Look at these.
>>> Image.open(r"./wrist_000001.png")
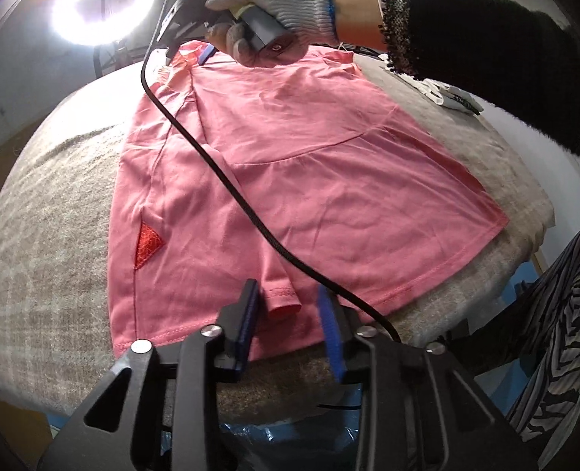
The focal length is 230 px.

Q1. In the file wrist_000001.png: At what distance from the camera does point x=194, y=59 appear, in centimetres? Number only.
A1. 30.5

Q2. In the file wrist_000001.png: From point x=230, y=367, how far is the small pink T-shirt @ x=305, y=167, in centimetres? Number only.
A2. 15.3

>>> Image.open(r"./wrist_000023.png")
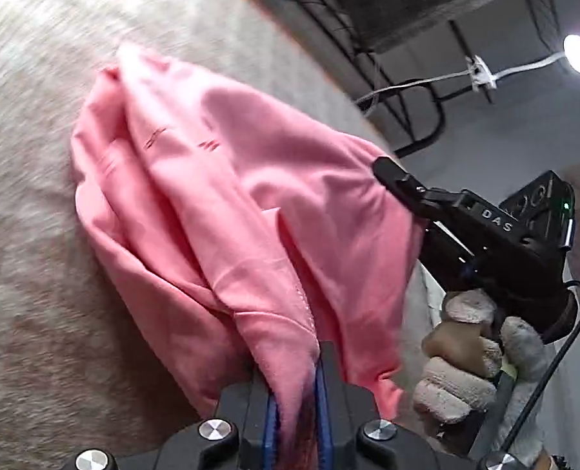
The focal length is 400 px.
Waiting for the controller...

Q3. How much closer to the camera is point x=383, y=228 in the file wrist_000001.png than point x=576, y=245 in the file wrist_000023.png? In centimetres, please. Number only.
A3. 89.0

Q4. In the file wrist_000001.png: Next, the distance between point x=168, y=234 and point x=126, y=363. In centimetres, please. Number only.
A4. 9.6

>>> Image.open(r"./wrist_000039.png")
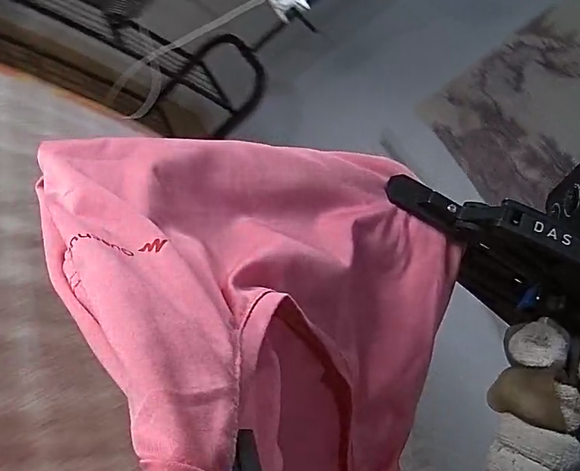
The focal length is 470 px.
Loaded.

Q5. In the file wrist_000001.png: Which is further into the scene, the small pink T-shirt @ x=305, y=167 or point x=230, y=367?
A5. small pink T-shirt @ x=305, y=167

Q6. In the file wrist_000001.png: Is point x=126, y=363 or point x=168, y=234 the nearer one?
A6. point x=126, y=363

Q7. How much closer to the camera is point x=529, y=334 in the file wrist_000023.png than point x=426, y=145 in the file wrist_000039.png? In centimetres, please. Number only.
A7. 104.2

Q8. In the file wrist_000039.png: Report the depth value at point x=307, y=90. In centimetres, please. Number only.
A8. 144.9

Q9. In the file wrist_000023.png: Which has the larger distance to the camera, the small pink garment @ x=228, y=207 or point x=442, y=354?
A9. point x=442, y=354

